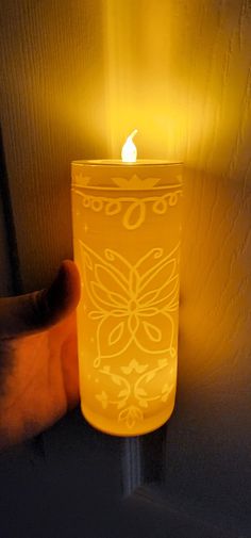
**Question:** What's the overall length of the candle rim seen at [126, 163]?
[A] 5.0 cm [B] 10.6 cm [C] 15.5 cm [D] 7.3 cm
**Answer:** D

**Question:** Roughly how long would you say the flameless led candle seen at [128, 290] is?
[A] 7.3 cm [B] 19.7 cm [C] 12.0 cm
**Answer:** B

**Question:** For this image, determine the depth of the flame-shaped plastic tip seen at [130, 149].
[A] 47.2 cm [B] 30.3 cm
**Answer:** B

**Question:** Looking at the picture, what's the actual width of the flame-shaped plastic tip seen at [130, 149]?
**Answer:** 0.9 cm

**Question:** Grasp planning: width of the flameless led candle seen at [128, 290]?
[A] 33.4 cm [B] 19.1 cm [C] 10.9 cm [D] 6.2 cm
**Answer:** D

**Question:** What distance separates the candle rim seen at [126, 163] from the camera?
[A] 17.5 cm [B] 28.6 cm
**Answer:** B

